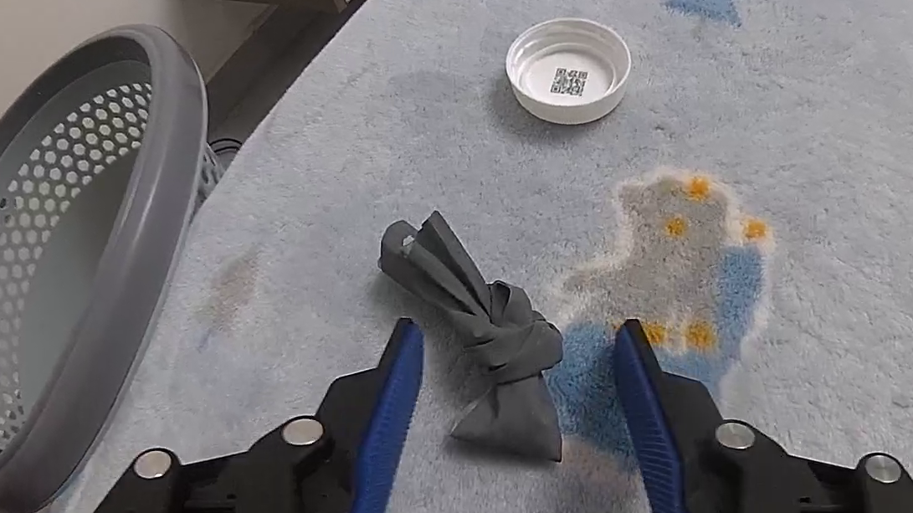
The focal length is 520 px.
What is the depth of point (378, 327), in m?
0.134
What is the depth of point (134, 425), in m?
0.123
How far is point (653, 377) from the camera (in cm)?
9.5
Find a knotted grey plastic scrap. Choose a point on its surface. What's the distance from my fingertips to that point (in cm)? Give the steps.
Where the fingertips would meet: pixel (520, 360), depth ≈ 12.9 cm
Knotted grey plastic scrap: pixel (505, 336), depth ≈ 11.0 cm
Ahead = object depth - fingertip depth = 11.0 - 12.9 = -1.9 cm
Right of the fingertips ≈ -0.3 cm
Down from the fingertips ≈ -1.1 cm
Straight-line distance = √(ahead² + right² + down²) = √((-1.9)² + (-0.3)² + (-1.1)²) = 2.2 cm
